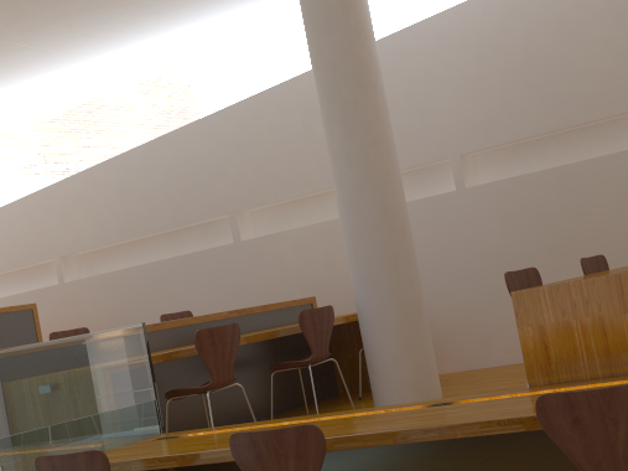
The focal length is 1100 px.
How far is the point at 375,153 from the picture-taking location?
264 inches

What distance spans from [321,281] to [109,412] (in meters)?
4.21

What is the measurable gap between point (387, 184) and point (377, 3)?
8.73ft

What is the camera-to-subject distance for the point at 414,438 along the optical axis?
3.66m

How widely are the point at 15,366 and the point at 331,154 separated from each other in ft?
7.55

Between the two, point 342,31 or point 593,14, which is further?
point 593,14

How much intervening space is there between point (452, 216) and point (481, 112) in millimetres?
822

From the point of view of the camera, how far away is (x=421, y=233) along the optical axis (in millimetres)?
8599

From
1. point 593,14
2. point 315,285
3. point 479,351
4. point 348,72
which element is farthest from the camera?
point 315,285

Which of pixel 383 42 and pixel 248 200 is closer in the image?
pixel 383 42

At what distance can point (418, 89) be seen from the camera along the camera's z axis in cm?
857

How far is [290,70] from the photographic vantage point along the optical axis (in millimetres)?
9363

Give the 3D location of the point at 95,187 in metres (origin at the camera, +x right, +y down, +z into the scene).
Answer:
(-2.06, -0.45, 10.49)

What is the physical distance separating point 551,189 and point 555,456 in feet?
13.5

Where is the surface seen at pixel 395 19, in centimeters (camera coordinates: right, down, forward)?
(65, -172, 879)

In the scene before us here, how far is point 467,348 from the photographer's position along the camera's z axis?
8.43 metres

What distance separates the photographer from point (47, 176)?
1101cm

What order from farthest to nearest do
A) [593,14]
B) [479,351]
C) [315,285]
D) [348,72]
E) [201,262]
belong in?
[201,262] > [315,285] > [479,351] > [593,14] > [348,72]

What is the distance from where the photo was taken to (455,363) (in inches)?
334

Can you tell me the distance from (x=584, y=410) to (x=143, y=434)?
8.81 feet

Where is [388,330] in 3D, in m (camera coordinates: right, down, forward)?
(0.45, 0.57, 6.63)

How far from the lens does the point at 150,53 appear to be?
398 inches

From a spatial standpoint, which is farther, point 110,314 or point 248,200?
point 110,314
